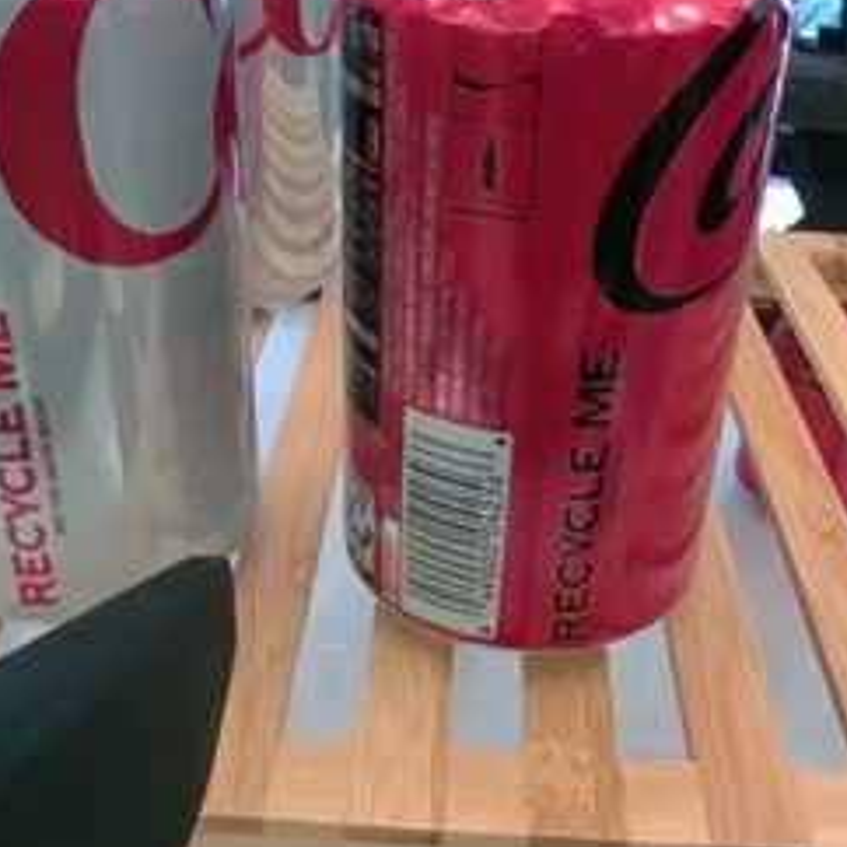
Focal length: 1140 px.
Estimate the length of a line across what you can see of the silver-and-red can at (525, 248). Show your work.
Actual size ≈ 5.8 cm
Edge pixels: (348, 248), (747, 248)
Size in the image = 747 - 348 = 399 px
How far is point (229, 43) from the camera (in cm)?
16.7
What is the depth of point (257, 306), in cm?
30.9
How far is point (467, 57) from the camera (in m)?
0.14
